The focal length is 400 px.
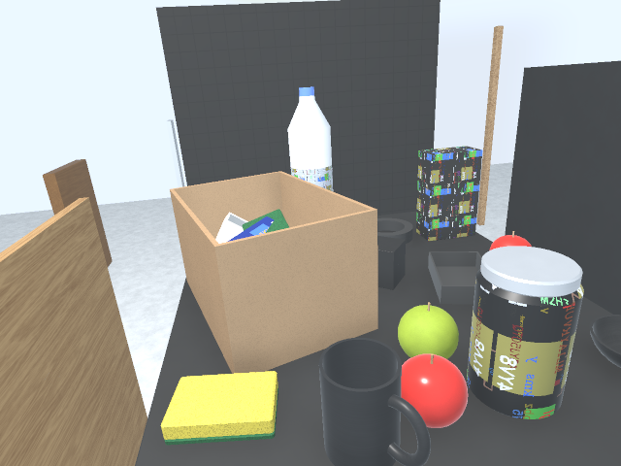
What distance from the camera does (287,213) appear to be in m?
0.736

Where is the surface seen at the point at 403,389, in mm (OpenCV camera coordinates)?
(87, 147, 373)

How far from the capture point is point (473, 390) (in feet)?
1.358

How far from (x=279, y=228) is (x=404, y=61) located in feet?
1.994

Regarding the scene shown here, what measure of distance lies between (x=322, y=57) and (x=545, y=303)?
0.747 metres

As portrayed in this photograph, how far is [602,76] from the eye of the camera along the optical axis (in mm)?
743

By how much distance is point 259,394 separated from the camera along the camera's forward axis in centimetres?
40.5

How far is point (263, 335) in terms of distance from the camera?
0.460 m

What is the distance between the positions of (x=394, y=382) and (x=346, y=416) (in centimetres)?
4.7

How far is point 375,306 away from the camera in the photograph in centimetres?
52.8

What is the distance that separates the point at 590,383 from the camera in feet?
1.393

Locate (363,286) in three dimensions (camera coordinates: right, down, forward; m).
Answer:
(0.068, 0.069, 0.509)

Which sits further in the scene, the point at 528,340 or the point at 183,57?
the point at 183,57

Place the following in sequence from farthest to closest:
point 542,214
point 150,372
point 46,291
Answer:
point 150,372, point 542,214, point 46,291

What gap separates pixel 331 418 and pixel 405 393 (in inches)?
3.13

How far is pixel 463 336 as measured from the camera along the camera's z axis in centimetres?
51.5

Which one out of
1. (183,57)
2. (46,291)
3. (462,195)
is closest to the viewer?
(46,291)

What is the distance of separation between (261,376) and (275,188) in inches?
15.15

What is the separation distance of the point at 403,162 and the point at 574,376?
0.676 metres

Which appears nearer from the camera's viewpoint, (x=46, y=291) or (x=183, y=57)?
(x=46, y=291)

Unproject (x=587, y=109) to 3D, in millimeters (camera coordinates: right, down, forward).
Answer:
(545, -243, 783)

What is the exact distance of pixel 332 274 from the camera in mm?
480
